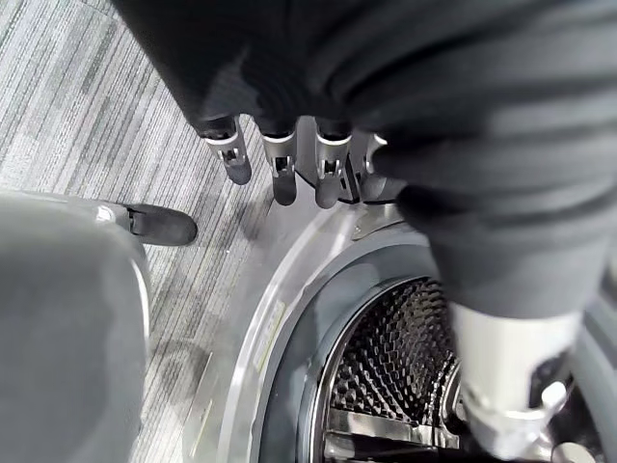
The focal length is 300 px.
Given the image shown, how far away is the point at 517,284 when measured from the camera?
0.065 meters

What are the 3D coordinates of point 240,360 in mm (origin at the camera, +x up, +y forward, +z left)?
(-164, 444, 110)

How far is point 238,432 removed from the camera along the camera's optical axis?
386mm

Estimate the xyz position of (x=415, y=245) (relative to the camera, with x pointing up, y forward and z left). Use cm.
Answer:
(0.3, 23.3, -7.8)

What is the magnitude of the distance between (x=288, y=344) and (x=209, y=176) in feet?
1.147

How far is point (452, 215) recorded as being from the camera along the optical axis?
0.064 meters

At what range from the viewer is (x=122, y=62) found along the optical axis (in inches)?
19.03

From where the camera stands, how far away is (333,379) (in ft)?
1.273

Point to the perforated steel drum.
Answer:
(395,357)

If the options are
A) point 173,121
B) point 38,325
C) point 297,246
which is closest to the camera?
point 38,325

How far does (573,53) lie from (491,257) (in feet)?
0.120

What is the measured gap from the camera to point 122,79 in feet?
1.595

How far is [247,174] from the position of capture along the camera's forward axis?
17.2 centimetres

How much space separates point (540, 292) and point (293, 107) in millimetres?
77

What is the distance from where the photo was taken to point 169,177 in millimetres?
527

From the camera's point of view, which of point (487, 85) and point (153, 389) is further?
point (153, 389)

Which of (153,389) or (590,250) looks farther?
(153,389)

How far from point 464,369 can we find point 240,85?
0.104 meters
